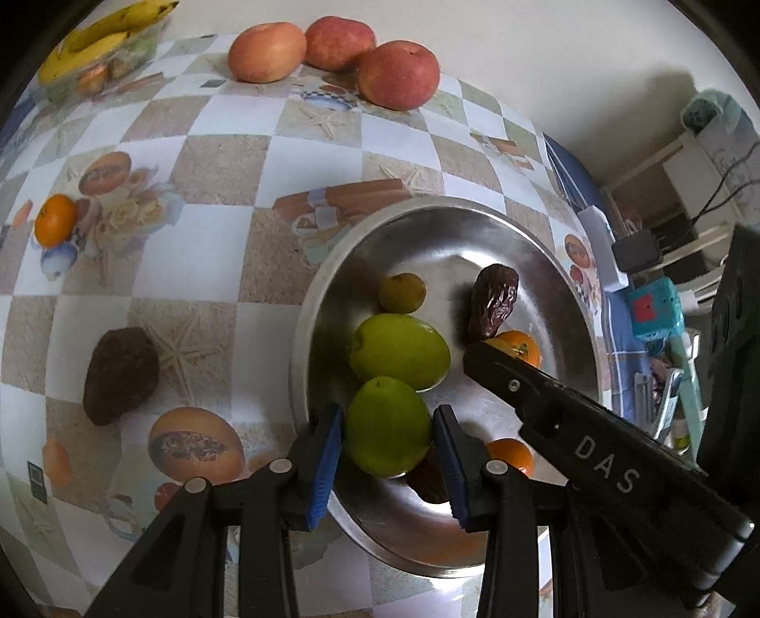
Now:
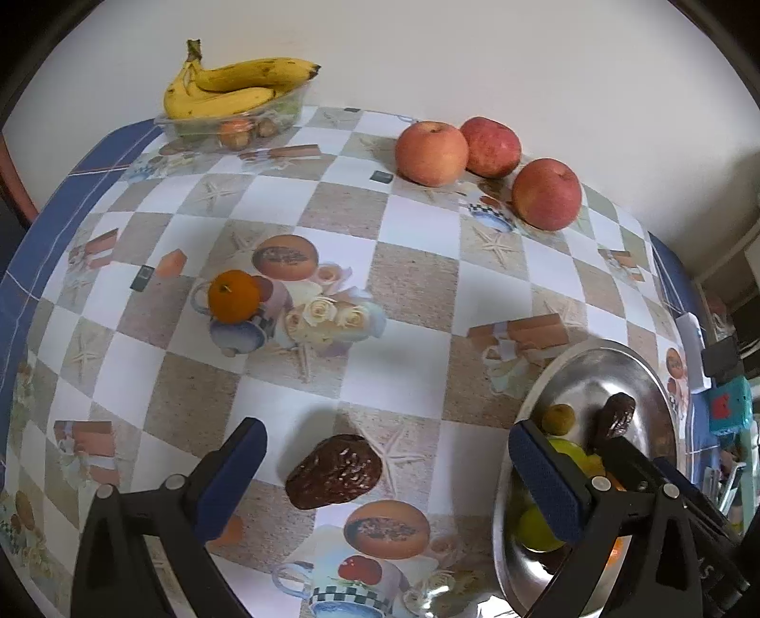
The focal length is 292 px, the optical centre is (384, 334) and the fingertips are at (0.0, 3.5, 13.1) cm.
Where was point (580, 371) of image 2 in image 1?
[431, 239]
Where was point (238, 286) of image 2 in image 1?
[53, 207]
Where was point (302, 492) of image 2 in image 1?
[89, 401]
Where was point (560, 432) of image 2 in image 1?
[406, 309]
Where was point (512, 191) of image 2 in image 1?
[357, 75]
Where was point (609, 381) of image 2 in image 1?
[477, 252]
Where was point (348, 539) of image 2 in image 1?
[155, 462]
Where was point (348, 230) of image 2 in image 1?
[162, 133]
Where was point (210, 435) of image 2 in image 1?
[38, 365]
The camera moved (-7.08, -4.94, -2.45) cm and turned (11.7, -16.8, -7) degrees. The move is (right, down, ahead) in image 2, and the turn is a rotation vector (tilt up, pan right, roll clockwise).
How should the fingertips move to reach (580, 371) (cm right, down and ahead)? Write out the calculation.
In image 1: (431, 239)
Lens distortion: too large to triangulate
Depth: about 19.6 cm
Right of the camera: about 15.7 cm
Down from the camera: about 3.0 cm
Offset = (right, down, depth) - fingertips = (15.7, 3.0, 19.6) - (0.0, 3.5, 13.1) = (15.7, -0.5, 6.5) cm
If I closed now, would that point be between the fingertips? no
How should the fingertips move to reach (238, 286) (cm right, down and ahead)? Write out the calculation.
In image 1: (53, 207)
Lens distortion: too large to triangulate
Depth: about 16.9 cm
Right of the camera: about -9.4 cm
Down from the camera: about -3.1 cm
Offset = (right, down, depth) - fingertips = (-9.4, -3.1, 16.9) - (0.0, 3.5, 13.1) = (-9.4, -6.6, 3.8) cm
If I closed now, would that point be between the fingertips? no
